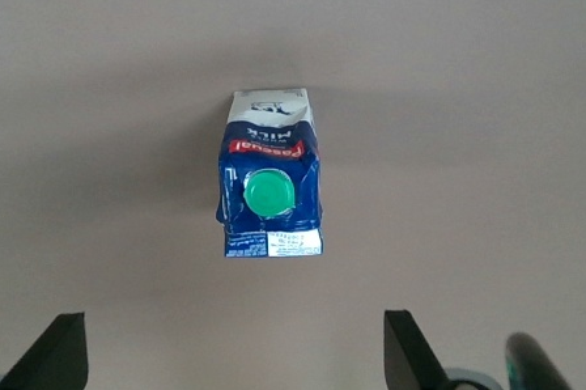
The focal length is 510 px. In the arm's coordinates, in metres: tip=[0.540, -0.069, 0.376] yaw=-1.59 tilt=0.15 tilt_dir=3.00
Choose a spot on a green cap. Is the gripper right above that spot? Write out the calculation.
Green cap: at (270, 189)
Spot straight below the gripper: (256, 136)
Error right in the image ≈ 0.010 m
Error up in the image ≈ -0.022 m
Image right, in the arm's axes = (cos(yaw), sin(yaw)) = (cos(-1.59), sin(-1.59)) = (-0.019, -1.000)
Image up, in the arm's axes = (-sin(yaw), cos(yaw)) = (1.000, -0.019)
Move = error right × image right + error up × image up = 0.010 × (-0.019, -1.000) + (-0.022) × (1.000, -0.019) = (-0.022, -0.010) m
Goal = tip + move = (0.540, -0.069) + (-0.022, -0.010) = (0.518, -0.079) m
Length of the move = √((-0.022)² + (-0.010)²) = 0.024 m
Lined up (within 0.02 m)? 0.024 ≥ 0.02, so no
